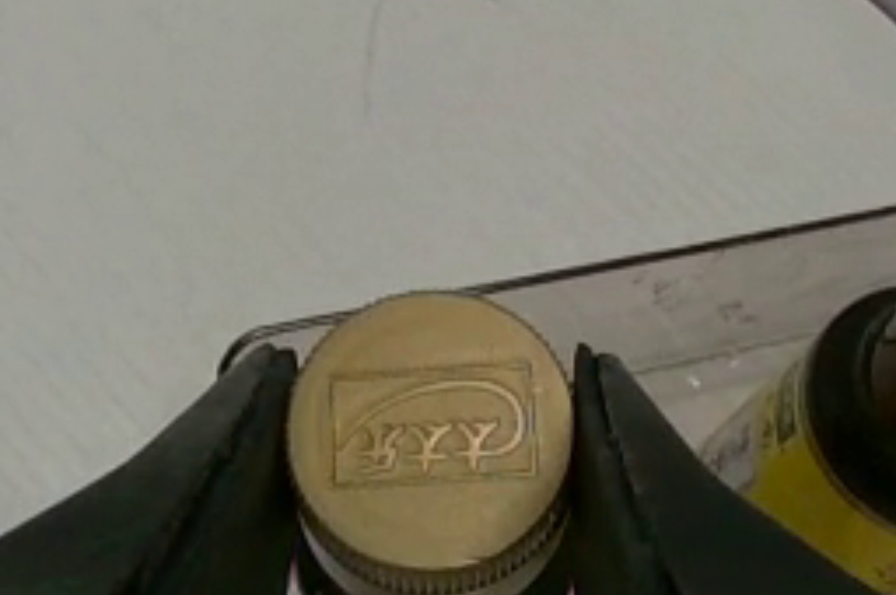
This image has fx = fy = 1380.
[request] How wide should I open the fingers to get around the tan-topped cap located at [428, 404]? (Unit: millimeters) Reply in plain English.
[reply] The tan-topped cap located at [428, 404] is approximately 26 mm in width.
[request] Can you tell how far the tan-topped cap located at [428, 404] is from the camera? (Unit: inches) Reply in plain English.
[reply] The tan-topped cap located at [428, 404] is at a depth of 5.1 in.
